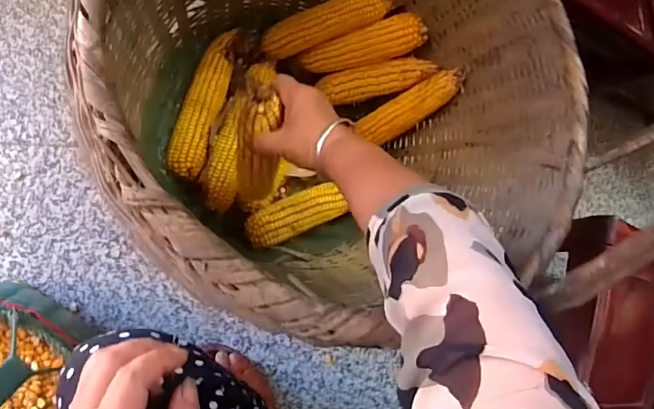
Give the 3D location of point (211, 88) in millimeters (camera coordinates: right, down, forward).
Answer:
(-156, -160, 660)

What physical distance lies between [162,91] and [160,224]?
409 mm

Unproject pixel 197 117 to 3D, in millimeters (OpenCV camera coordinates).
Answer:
(-171, -118, 648)

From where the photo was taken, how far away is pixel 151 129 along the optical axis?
0.645 metres

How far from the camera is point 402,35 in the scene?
0.641 m

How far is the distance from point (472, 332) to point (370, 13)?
49.8 centimetres

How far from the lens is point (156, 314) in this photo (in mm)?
665

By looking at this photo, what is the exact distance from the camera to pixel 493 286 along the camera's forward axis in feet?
0.874

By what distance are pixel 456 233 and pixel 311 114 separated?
20.0 cm

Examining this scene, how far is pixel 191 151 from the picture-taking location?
0.636 meters

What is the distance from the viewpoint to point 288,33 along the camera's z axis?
26.78 inches

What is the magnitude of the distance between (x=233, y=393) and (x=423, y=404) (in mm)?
152

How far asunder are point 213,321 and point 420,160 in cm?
37.4

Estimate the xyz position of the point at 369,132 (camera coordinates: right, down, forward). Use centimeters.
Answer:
(6.3, -10.3, 71.2)

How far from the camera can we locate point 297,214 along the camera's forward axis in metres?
0.661

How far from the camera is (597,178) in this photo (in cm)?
101.1

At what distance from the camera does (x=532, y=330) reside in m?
0.238
